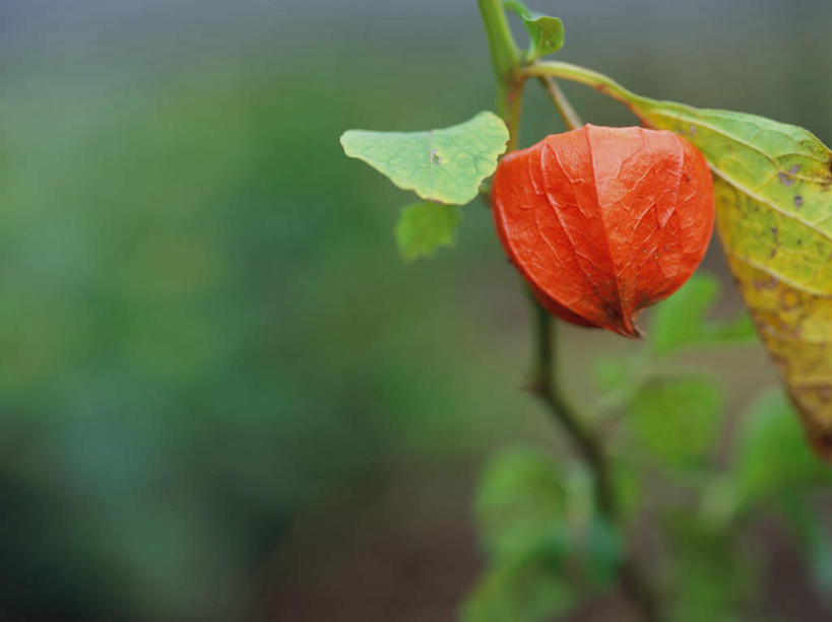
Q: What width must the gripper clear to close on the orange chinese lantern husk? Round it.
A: 5 cm
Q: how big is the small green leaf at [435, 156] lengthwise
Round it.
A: 3 cm
